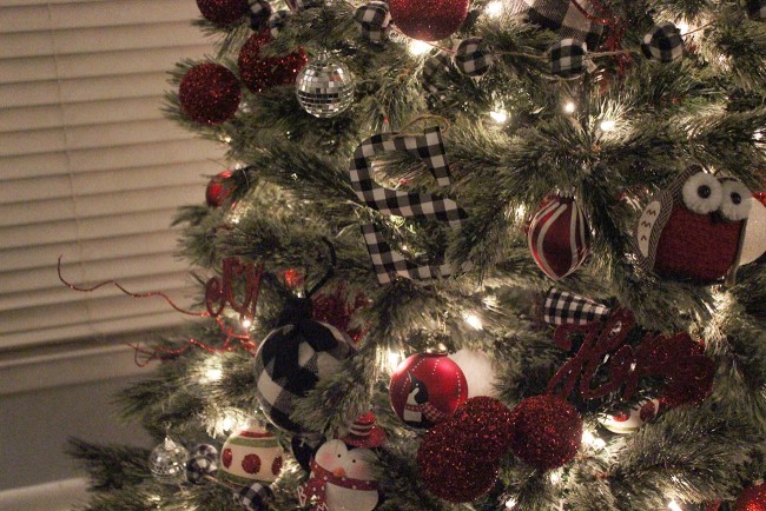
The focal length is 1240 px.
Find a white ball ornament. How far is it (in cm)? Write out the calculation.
Pixel: (251, 456)
Edges: (219, 472), (277, 442)
Size in pixels = sqrt((277 - 219)**2 + (472 - 442)**2) = 65 px
Physical size ~ 7.6 cm
Distance from the camera = focal length * physical size / size in pixels = 1240 * 7.6 / 65 = 145.0 cm
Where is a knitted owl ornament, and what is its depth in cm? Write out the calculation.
Pixel: (694, 229)
Edges: (654, 271), (739, 183)
Size in pixels = sqrt((739 - 654)**2 + (271 - 183)**2) = 122 px
Physical size ~ 10.8 cm
Distance from the camera = focal length * physical size / size in pixels = 1240 * 10.8 / 122 = 109.8 cm
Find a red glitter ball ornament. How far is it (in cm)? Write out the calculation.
Pixel: (454, 466)
Edges: (423, 438), (486, 492)
Size in pixels = sqrt((486 - 423)**2 + (492 - 438)**2) = 83 px
Physical size ~ 7.9 cm
Distance from the camera = focal length * physical size / size in pixels = 1240 * 7.9 / 83 = 118.0 cm
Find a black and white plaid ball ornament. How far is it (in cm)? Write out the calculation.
Pixel: (296, 366)
Edges: (263, 411), (327, 324)
Size in pixels = sqrt((327 - 263)**2 + (411 - 324)**2) = 108 px
Physical size ~ 11.1 cm
Distance from the camera = focal length * physical size / size in pixels = 1240 * 11.1 / 108 = 127.4 cm
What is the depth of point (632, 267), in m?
1.136
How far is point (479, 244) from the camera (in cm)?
112.0
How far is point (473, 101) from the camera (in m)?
1.290
